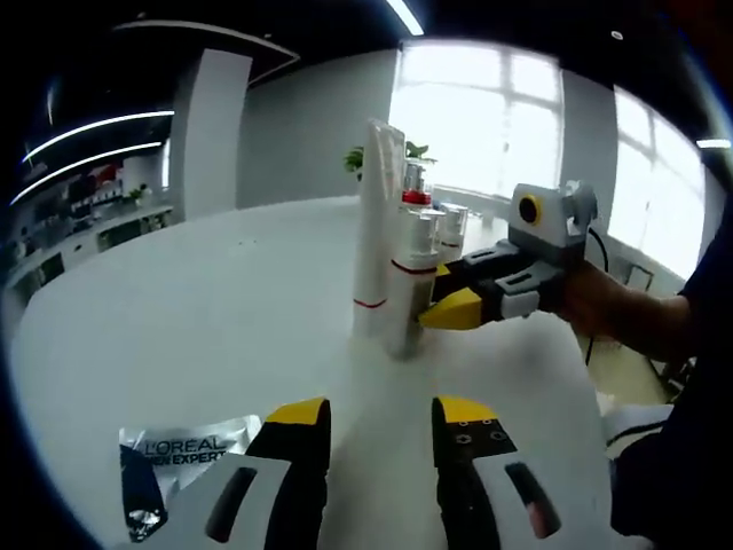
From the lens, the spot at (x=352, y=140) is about 214.4 cm away.
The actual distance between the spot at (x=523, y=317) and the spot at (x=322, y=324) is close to 24.8 cm.
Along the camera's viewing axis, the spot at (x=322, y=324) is 23.1 cm out.
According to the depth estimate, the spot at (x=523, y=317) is 27.4 cm from the camera.
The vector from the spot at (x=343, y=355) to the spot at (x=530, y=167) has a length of 239.1 cm.
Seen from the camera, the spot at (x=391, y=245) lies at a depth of 19.0 cm.
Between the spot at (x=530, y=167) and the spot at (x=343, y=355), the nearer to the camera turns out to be the spot at (x=343, y=355).
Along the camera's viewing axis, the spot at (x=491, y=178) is 191.0 cm out.
